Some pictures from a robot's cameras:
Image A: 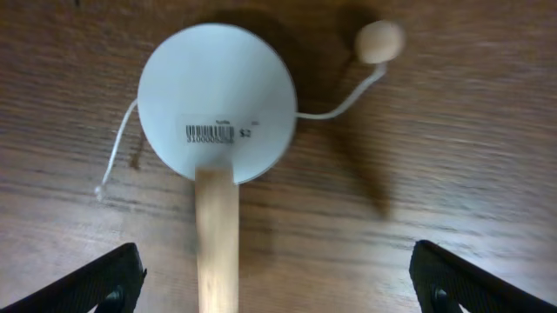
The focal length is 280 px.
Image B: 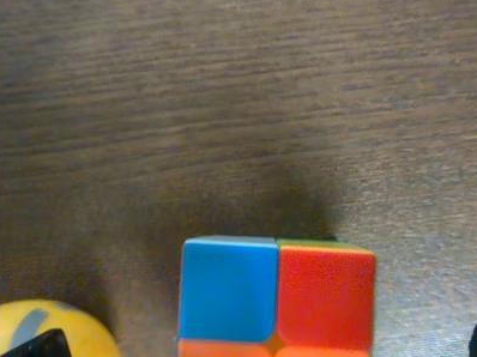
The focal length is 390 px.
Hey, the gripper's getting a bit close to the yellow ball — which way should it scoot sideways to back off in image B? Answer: Right.
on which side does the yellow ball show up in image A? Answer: Right.
